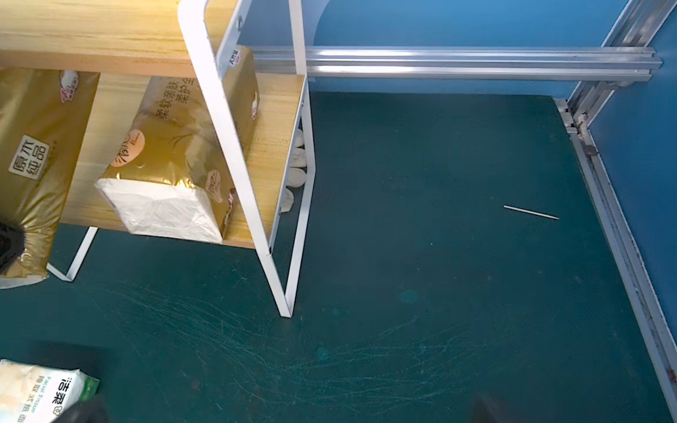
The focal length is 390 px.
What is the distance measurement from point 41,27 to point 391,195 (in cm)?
44.0

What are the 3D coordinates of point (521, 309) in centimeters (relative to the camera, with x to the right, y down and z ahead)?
(20.2, 10.3, 48.3)

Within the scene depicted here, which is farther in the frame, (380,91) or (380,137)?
(380,91)

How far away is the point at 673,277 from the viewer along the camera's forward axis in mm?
526

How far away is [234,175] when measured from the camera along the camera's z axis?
24.2cm

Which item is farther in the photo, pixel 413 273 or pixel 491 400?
pixel 413 273

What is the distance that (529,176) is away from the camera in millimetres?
584

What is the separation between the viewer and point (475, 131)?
0.626 m

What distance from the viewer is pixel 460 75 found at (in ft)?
1.973

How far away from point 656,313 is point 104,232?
0.703m

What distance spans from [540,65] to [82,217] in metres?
0.602

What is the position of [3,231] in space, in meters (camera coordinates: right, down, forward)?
(-0.199, 0.011, 0.207)

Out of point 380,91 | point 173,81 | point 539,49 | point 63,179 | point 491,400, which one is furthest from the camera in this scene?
point 380,91

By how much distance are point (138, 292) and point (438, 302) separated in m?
0.365

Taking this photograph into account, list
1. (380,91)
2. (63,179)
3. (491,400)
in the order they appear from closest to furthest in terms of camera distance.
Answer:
(491,400)
(63,179)
(380,91)

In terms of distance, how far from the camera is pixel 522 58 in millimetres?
591

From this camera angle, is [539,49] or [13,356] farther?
[539,49]

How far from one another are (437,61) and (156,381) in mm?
539

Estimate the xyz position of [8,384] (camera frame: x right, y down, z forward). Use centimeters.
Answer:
(-33.2, 16.3, 35.5)

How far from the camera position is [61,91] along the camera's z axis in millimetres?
244

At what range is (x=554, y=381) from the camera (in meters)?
0.444

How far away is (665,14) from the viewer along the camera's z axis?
1.785 feet

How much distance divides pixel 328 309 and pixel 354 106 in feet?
1.061
